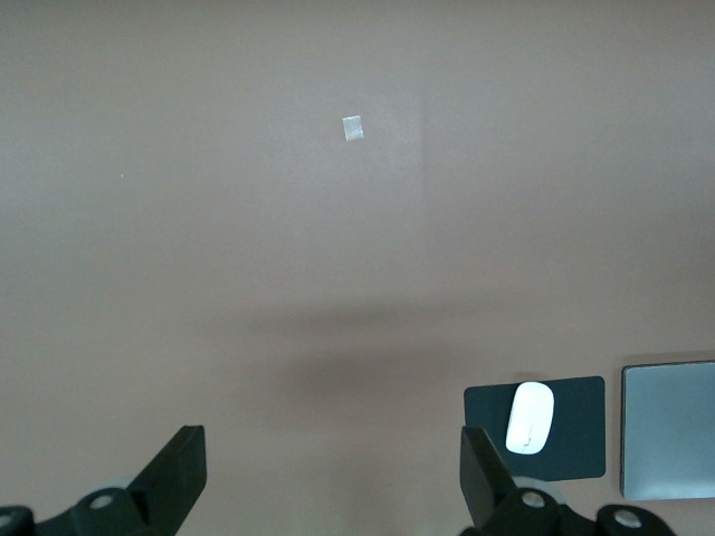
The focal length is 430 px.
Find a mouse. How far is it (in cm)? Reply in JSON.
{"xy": [531, 417], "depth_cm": 62.4}
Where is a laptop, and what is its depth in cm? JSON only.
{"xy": [671, 430], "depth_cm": 63.5}
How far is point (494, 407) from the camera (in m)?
0.637
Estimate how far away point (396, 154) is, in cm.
58.6
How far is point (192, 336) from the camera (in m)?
0.633
